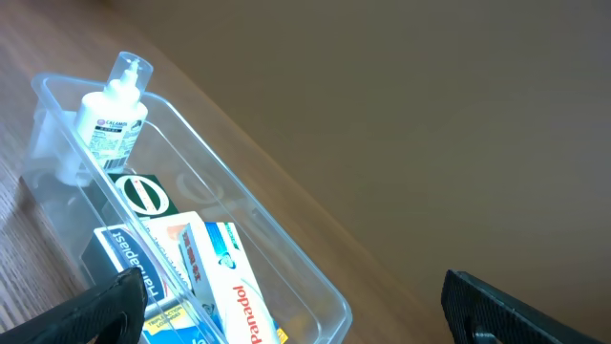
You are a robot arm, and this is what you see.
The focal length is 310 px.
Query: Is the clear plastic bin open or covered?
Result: The bin is open at the top.
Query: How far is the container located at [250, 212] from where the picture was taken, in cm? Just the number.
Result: 31.1
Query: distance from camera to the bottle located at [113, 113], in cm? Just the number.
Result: 27.8
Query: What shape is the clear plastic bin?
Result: A long rectangle with rounded corners
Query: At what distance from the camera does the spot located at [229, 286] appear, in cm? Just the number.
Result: 25.1
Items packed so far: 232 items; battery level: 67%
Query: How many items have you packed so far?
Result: I have packed 232 items so far.
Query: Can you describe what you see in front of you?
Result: A clear plastic bin sits on a brown surface, holding a white bottle with a clear cap and several small printed boxes. The dark tips of my gripper show at the lower edges of the view, and the right side of the surface is empty.
